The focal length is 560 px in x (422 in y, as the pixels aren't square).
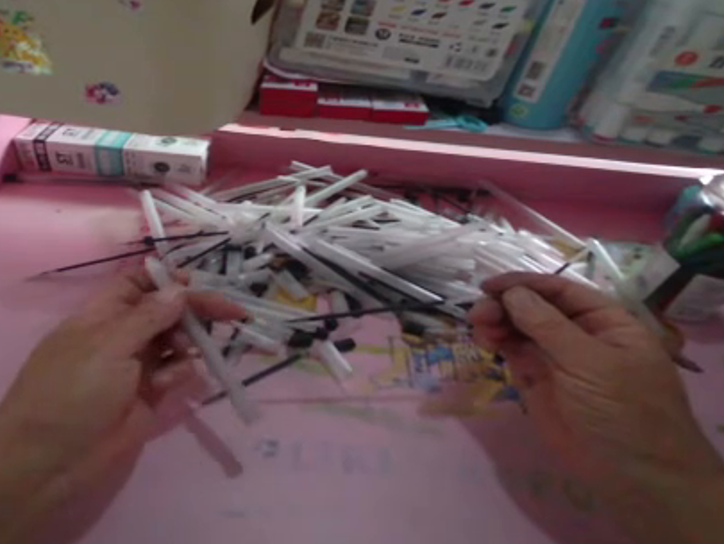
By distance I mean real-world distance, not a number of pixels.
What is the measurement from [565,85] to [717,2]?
0.322 ft

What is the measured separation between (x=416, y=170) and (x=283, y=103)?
0.718 feet

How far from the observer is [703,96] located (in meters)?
0.341

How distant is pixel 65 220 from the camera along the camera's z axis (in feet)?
1.452

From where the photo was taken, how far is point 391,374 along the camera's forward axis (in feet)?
1.273

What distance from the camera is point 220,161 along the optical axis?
0.511 meters

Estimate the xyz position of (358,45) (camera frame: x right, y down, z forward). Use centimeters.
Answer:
(0.1, -19.4, 33.3)

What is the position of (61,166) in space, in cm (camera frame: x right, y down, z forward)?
(-28.8, -12.7, 48.7)

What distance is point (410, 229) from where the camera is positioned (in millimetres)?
465

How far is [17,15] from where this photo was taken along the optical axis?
0.225m

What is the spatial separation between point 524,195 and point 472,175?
2.74 inches

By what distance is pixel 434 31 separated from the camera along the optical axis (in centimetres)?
32.8

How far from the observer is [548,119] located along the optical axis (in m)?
0.393

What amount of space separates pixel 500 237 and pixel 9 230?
396mm

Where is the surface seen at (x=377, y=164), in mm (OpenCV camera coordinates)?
(16, -136, 530)

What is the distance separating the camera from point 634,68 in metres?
0.335
